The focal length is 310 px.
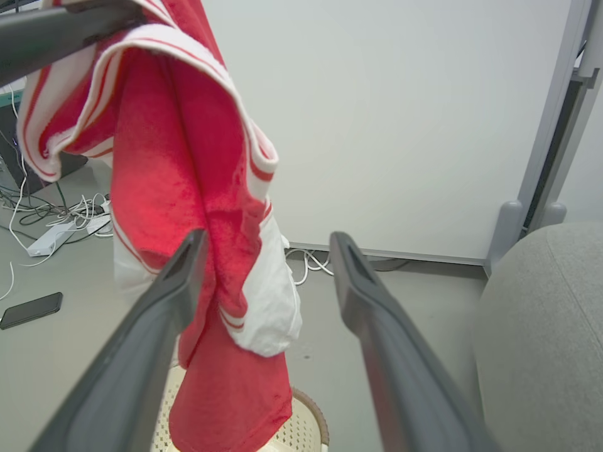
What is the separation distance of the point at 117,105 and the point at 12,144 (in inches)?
70.76

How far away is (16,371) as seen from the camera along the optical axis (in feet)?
2.08

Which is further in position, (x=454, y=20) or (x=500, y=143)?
(x=500, y=143)

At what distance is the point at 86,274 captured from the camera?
3.042 ft

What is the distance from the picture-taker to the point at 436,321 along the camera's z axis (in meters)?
0.72

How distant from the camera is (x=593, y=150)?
0.59 meters

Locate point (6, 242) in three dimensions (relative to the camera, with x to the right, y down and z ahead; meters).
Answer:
(-1.215, 0.070, 1.124)

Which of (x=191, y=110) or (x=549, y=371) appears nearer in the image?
(x=191, y=110)

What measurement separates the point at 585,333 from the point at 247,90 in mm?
670

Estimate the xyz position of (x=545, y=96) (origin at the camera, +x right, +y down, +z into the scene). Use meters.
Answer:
(0.432, -0.230, 0.564)

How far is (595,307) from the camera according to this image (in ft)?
1.01

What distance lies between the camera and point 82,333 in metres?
0.73

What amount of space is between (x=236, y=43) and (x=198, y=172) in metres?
0.63

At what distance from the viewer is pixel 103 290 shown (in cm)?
86.0

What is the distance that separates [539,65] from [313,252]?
664 millimetres

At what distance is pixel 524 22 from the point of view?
51.4 cm

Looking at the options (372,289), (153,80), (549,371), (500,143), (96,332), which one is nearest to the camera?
(372,289)

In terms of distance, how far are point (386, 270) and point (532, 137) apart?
44.4 centimetres

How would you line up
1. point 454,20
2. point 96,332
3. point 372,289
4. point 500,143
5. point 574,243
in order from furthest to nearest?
point 96,332 > point 500,143 > point 454,20 > point 574,243 > point 372,289

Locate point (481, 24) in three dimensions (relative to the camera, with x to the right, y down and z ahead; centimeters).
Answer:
(30.3, -34.0, 52.7)

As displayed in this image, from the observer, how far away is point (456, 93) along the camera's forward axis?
593 millimetres

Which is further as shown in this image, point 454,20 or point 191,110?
point 454,20

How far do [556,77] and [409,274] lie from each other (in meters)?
0.52
